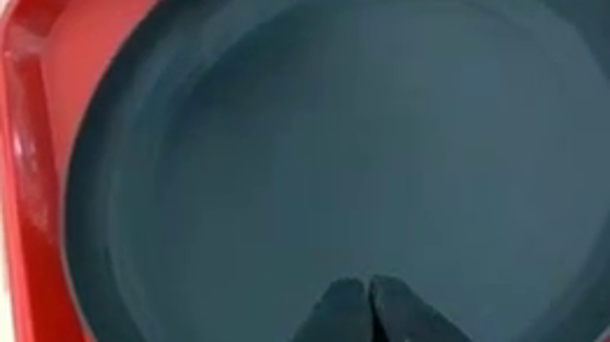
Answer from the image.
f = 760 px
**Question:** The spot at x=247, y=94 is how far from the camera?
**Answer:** ~0.351 meters.

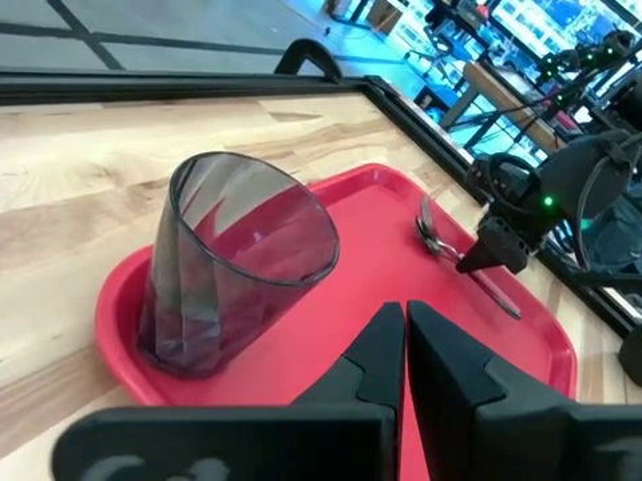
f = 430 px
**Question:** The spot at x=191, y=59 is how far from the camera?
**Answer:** ~2.478 meters.

